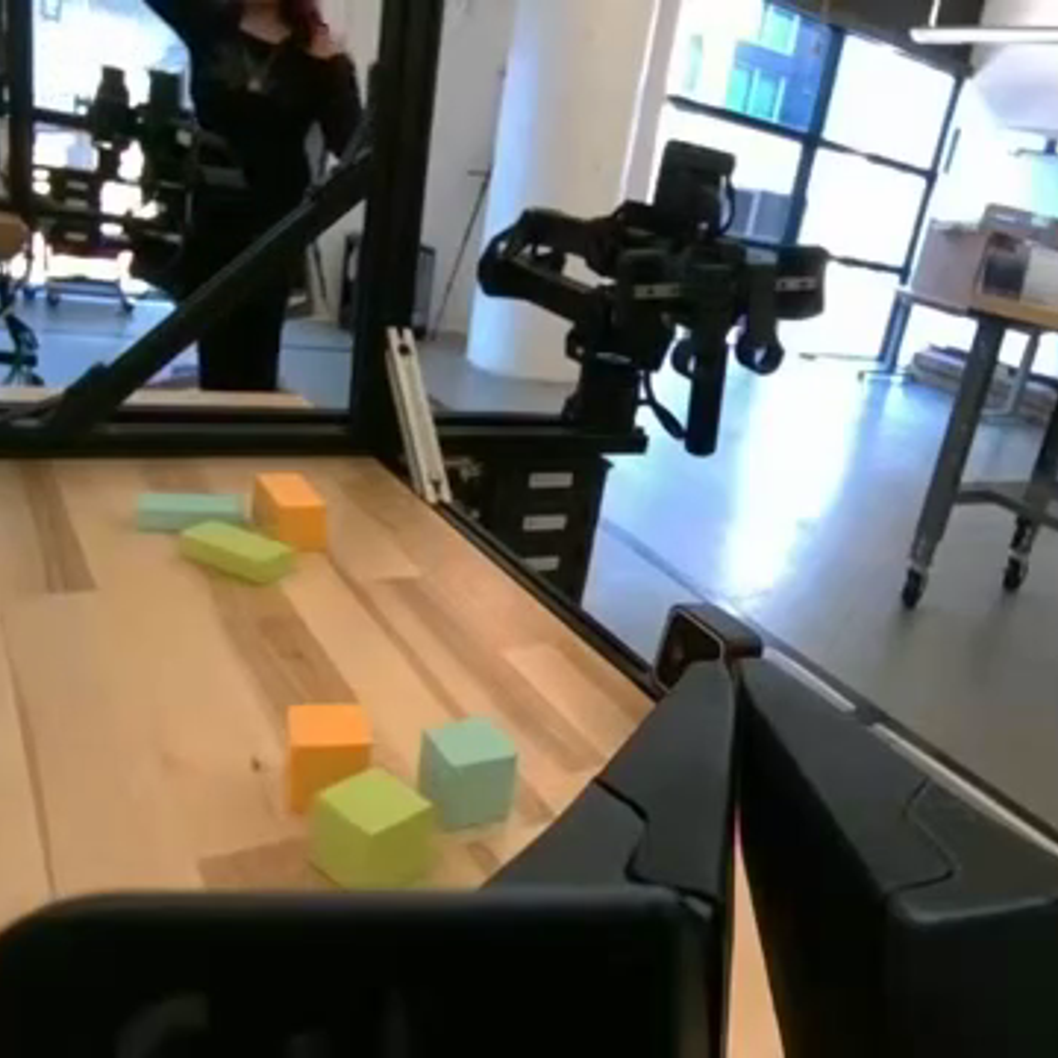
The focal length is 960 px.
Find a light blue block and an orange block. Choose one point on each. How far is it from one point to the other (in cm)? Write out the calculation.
Light blue block: at (465, 768), depth ≈ 36.9 cm
Orange block: at (327, 730), depth ≈ 37.0 cm
Offset across the image ≈ 5.6 cm
Depth offset = 37.0 − 36.9 = 0.1 cm
Straight-line distance = √(offset across the image² + depth offset²) = √(5.6² + 0.1²) = 5.6 cm
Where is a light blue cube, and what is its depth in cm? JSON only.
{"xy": [171, 512], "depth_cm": 58.1}
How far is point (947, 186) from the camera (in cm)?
501.7
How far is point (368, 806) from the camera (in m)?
0.337
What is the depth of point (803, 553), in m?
3.402
